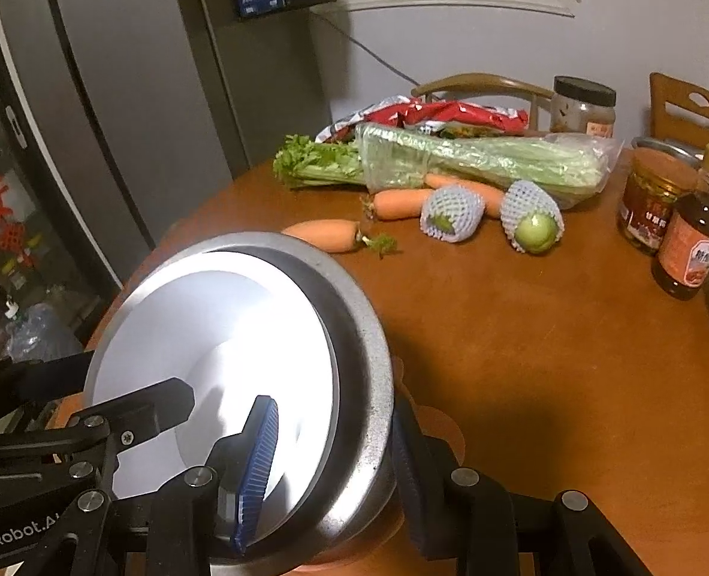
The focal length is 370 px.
**am i right that point (534, 521) is further from camera than the white plate at (222, 331)**
no

**Need the closer of point (306, 96) and the grey fridge at (120, 97) to the camera.**
the grey fridge at (120, 97)

**What's the depth to point (155, 97) in cm? Roughly is fine. Don't use digits.**
seventy-four centimetres

**Work out which of point (468, 279) and point (431, 238) is closer to the camera.**
point (468, 279)

**Please report the distance between the lens and point (636, 466). I need it in cm. Roughly is fine. Don't use digits.**
seventeen centimetres

